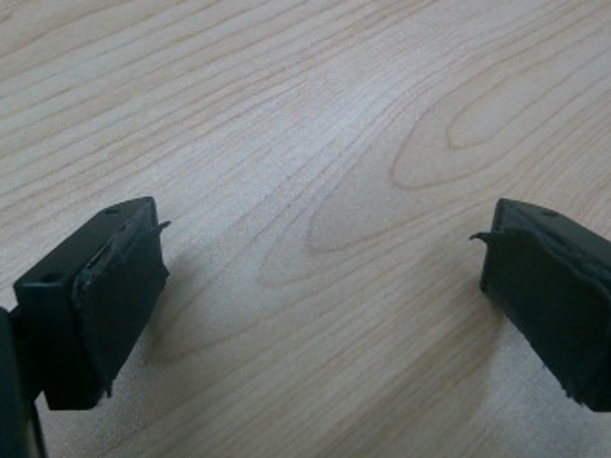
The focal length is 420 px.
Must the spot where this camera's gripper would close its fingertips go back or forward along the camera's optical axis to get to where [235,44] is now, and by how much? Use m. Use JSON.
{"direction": "forward", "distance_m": 0.026}

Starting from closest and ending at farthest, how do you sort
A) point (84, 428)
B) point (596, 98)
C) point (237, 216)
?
point (84, 428), point (237, 216), point (596, 98)

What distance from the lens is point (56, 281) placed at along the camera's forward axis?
0.06 m

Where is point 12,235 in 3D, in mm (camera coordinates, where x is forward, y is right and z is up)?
(109, -80, -2)

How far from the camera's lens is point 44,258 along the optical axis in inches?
2.60

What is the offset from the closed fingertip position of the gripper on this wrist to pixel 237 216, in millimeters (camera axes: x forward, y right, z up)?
(0, -25, 5)

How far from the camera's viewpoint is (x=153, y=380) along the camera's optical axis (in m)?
0.10

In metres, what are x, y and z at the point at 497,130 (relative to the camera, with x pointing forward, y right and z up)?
(0.126, 0.058, 0.030)

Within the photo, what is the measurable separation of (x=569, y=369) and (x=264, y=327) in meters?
0.06

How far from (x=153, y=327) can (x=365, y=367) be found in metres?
0.05

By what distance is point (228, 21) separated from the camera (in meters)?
0.14

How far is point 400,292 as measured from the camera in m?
0.11

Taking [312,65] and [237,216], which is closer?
[237,216]

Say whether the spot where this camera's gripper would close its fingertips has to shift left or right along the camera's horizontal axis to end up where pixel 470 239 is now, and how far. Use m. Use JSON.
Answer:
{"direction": "right", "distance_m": 0.038}

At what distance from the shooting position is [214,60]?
13.4cm

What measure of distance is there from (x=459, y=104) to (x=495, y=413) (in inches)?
3.47

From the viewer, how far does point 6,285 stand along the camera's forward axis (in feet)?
0.34

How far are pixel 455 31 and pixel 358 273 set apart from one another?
9.5 cm

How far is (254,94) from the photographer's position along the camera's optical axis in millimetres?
129

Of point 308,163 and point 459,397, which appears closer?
point 459,397

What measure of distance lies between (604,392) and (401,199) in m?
0.06

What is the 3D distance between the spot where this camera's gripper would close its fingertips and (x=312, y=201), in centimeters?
1.1

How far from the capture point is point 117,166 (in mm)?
118

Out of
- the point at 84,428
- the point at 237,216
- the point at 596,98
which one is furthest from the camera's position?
the point at 596,98

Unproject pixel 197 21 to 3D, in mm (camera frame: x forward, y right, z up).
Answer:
(142, -37, 72)
